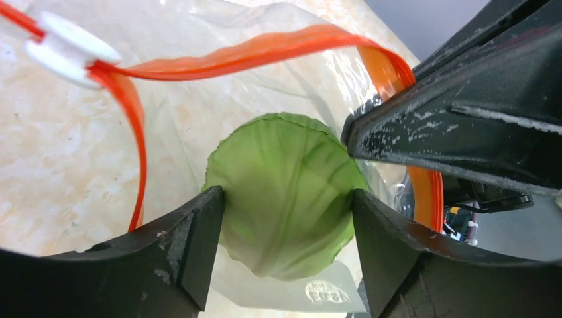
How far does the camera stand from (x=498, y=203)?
329 millimetres

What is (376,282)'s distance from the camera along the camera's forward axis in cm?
10.7

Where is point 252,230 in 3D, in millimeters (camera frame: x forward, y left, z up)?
(142, 17, -35)

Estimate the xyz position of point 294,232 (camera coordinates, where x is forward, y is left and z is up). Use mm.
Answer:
(137, -4, -35)

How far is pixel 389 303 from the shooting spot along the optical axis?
9.3 centimetres

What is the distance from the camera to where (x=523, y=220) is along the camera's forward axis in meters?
0.540

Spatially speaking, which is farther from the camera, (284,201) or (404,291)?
(284,201)

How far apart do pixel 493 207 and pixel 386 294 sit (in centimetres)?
32.4

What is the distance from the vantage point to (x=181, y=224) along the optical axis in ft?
0.311

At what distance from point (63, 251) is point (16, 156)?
85mm

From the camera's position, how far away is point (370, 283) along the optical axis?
11.5cm

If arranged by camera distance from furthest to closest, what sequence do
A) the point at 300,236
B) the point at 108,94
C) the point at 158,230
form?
the point at 108,94
the point at 300,236
the point at 158,230

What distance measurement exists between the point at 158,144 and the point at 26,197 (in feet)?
0.350

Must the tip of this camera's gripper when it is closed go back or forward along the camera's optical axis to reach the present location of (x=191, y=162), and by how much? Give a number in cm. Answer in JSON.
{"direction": "forward", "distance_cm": 13.8}

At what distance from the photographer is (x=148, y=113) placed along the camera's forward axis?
28.3 cm

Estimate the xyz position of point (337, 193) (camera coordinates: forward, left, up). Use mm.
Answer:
(135, -24, -16)

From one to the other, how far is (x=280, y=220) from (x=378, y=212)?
0.048 meters

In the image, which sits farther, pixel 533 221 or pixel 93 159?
pixel 533 221

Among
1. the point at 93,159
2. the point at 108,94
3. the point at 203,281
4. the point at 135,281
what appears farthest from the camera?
the point at 108,94

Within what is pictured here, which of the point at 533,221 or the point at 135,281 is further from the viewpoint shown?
the point at 533,221

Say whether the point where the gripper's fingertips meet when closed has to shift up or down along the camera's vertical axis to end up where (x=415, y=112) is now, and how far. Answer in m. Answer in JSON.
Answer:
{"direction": "up", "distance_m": 0.035}

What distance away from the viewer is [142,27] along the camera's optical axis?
310 millimetres

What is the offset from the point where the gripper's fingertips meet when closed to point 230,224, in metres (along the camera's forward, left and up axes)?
(-0.003, 0.028, -0.014)

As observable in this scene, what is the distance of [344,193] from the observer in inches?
5.38

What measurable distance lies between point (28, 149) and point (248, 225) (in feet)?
0.696

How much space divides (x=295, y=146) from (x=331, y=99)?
0.296m

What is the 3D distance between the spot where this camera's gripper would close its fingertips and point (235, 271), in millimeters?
157
